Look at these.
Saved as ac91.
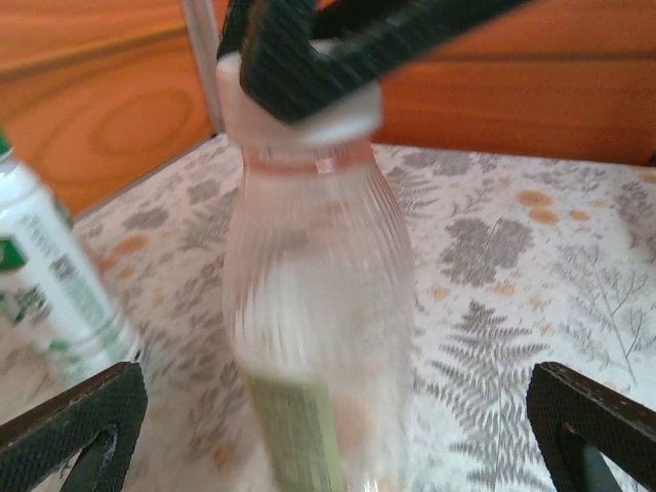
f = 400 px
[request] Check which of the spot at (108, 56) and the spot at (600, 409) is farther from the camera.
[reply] The spot at (108, 56).
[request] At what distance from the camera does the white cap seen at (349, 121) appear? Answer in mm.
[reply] About 87 mm.
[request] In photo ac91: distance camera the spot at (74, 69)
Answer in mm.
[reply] 547 mm from the camera.
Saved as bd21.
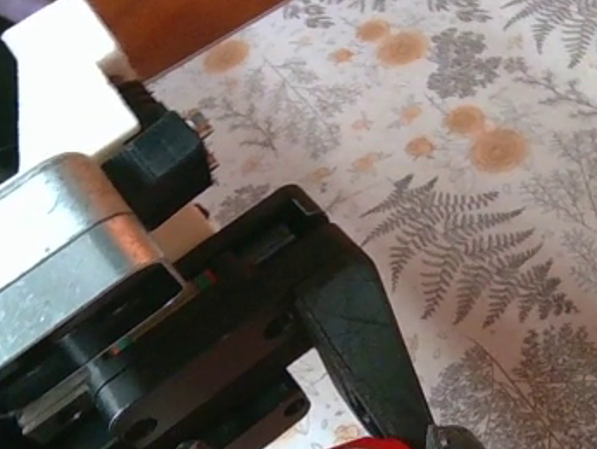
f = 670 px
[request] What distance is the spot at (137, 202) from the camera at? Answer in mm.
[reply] Roughly 113 mm.
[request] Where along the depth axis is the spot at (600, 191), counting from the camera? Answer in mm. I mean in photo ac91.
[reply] Approximately 479 mm.
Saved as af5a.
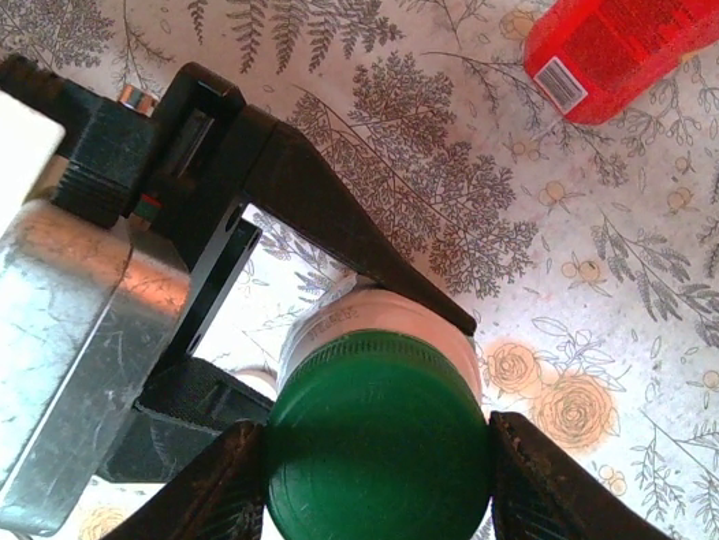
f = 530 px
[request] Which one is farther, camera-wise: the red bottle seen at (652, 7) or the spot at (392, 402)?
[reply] That would be the red bottle seen at (652, 7).
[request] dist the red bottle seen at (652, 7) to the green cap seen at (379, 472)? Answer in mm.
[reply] Approximately 179 mm.
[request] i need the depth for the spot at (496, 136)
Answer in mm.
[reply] Close to 288 mm.
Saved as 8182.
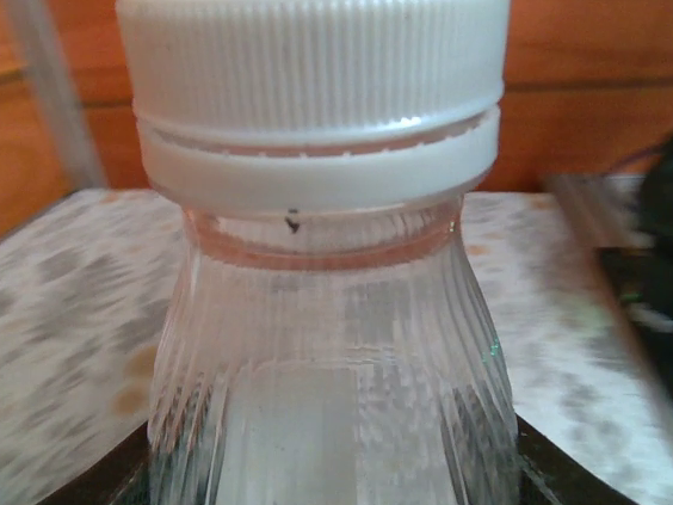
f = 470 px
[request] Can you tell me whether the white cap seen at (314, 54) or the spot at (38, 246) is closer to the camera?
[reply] The closer one is the white cap seen at (314, 54).
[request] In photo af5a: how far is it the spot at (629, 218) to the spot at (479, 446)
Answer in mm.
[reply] Roughly 241 mm.
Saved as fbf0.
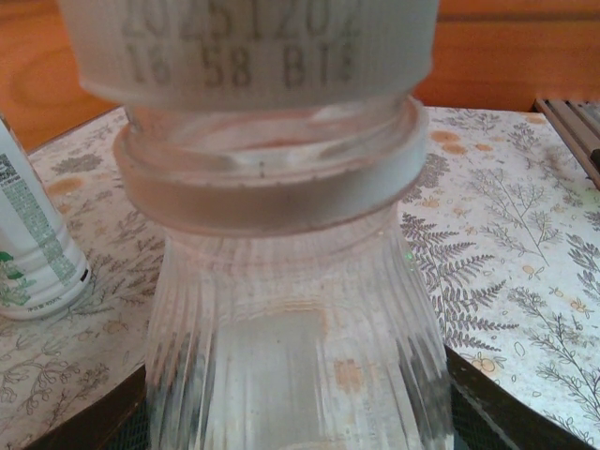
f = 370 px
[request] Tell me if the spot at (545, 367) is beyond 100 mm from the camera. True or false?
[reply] true
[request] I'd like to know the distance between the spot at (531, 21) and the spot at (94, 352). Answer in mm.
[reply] Best guess: 690 mm.
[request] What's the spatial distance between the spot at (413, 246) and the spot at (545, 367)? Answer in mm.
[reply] My estimate is 128 mm.
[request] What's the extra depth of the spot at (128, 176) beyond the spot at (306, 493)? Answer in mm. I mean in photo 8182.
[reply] 713 mm more distance.
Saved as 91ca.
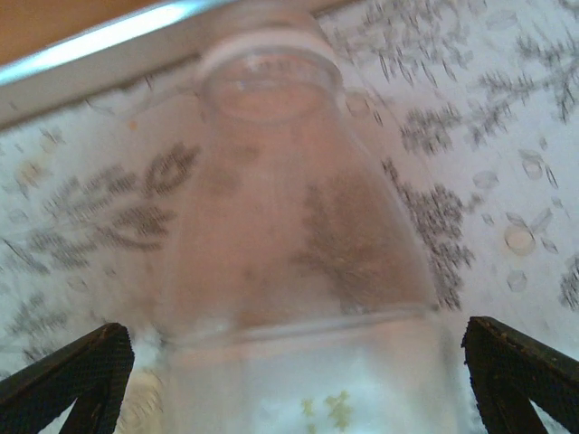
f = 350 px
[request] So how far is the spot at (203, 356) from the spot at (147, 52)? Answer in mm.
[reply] It comes to 123 mm.
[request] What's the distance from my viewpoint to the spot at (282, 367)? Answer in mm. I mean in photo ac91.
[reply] Maybe 121 mm.
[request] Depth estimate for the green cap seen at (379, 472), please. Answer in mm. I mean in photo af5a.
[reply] Estimated at 88 mm.
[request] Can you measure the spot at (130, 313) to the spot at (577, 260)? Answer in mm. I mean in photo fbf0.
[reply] Close to 352 mm.
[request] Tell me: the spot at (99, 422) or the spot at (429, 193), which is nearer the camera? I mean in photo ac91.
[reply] Going with the spot at (99, 422).
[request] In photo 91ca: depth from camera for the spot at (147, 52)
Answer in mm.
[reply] Approximately 146 mm.
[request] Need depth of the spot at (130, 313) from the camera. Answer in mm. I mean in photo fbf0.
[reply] It's roughly 266 mm from the lens.
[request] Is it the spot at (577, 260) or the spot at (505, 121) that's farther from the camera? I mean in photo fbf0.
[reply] The spot at (505, 121), by depth.
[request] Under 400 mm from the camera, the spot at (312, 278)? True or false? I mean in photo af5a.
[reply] true
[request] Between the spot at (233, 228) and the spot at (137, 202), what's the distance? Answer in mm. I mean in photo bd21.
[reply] The distance is about 57 mm.
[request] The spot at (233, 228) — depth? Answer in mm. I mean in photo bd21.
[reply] 169 mm from the camera.
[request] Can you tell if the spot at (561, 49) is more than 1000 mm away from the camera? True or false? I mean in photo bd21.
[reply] false
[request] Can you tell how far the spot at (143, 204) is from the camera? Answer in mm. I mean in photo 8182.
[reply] Maybe 673 mm.
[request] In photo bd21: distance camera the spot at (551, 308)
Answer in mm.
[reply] Its depth is about 391 mm.
